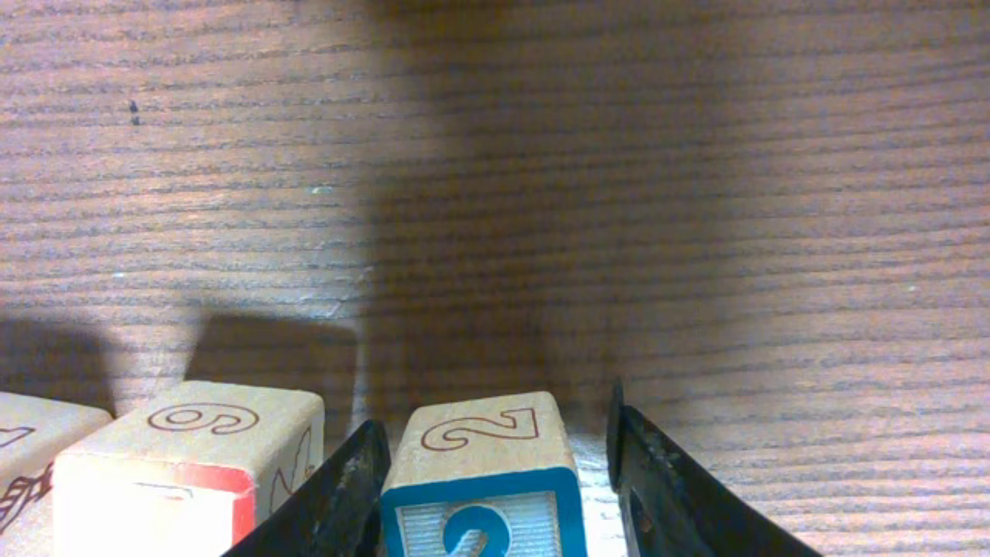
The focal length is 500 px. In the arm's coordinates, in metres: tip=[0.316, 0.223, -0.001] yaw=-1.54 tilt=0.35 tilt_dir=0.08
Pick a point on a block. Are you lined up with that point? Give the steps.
Block: at (480, 494)
Where the gripper would land: (489, 460)
Offset right in the image ≈ 0.000 m
Offset up in the image ≈ 0.005 m (as if seen from straight overhead; perspective puts the point's pixel below the landing spot)
Image right, in the arm's axes = (cos(yaw), sin(yaw)) = (cos(-1.54), sin(-1.54)) = (0.031, -1.000)
Image up, in the arm's axes = (-sin(yaw), cos(yaw)) = (1.000, 0.031)
Move = offset right * image right + offset up * image up = 0.000 * (0.031, -1.000) + 0.005 * (1.000, 0.031) = (0.005, 0.000) m
Target = tip + move = (0.316, 0.223) + (0.005, 0.000) = (0.321, 0.223) m
Length of the move = sqrt(0.005^2 + 0.000^2) = 0.005 m
Lined up (within 0.02 m)? 0.005 < 0.02, so yes
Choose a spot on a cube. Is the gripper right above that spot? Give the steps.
Cube: at (42, 424)
Where the gripper would land: (489, 460)
Offset right in the image ≈ -0.083 m
Offset up in the image ≈ 0.007 m
Image right, in the arm's axes = (cos(yaw), sin(yaw)) = (cos(-1.54), sin(-1.54)) = (0.031, -1.000)
Image up, in the arm's axes = (-sin(yaw), cos(yaw)) = (1.000, 0.031)
Move = offset right * image right + offset up * image up = -0.083 * (0.031, -1.000) + 0.007 * (1.000, 0.031) = (0.004, 0.083) m
Target = tip + move = (0.316, 0.223) + (0.004, 0.083) = (0.320, 0.306) m
Length of the move = sqrt(0.004^2 + 0.083^2) = 0.083 m
Lined up (within 0.02 m)? 0.083 >= 0.02, so no
